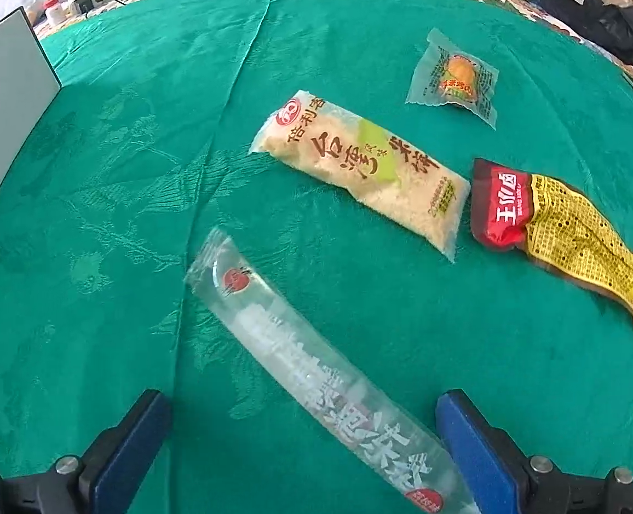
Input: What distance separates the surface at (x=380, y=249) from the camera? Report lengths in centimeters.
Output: 13.8 centimeters
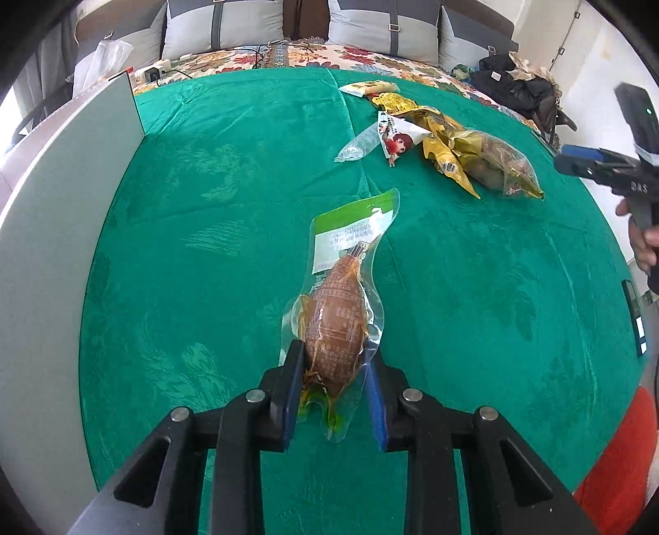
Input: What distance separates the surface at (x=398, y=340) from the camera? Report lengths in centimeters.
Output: 14.9 centimeters
